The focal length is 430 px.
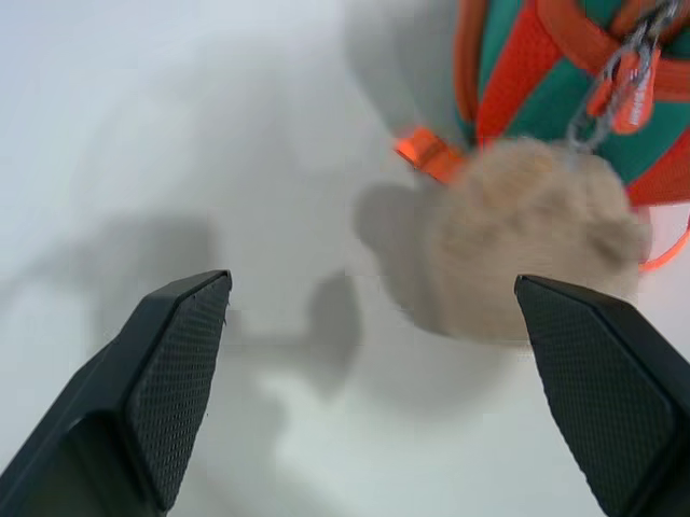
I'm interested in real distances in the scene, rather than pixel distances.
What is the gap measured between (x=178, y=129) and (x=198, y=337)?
0.18 metres

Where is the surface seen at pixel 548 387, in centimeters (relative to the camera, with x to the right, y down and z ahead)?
(4.4, 2.7, 9.1)

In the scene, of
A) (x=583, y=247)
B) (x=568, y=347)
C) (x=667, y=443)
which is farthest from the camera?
(x=583, y=247)

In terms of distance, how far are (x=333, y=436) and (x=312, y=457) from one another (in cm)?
1.2

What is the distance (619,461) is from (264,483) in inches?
5.33

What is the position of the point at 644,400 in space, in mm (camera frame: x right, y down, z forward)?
(44, 21, 62)

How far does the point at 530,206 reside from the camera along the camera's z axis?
0.425ft

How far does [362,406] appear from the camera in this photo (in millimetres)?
178

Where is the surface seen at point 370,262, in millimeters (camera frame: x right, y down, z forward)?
(12, 1, 201)

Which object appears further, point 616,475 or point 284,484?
point 284,484

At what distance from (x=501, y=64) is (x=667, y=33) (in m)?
0.05

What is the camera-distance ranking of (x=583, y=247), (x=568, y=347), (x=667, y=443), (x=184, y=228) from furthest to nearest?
(x=184, y=228), (x=583, y=247), (x=568, y=347), (x=667, y=443)

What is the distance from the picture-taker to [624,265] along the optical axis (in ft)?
0.43

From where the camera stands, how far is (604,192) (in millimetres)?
128

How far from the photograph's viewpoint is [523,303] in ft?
0.34

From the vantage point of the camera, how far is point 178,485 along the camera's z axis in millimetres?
74

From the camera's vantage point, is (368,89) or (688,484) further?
(368,89)

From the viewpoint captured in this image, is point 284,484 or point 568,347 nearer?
point 568,347

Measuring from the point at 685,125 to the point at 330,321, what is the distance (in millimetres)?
144

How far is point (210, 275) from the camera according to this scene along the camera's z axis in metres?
0.10

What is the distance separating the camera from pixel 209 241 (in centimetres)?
20.2

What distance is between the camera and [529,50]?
0.14 meters
